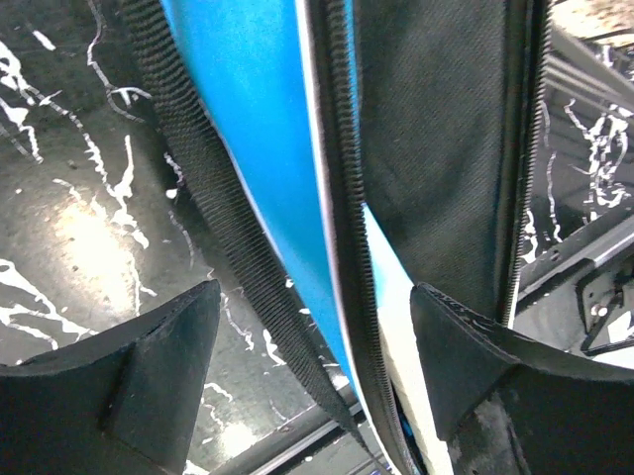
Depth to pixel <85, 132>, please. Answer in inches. 8.1 in.
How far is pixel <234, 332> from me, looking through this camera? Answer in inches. 10.5 in.
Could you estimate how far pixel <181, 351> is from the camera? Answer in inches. 4.3 in.
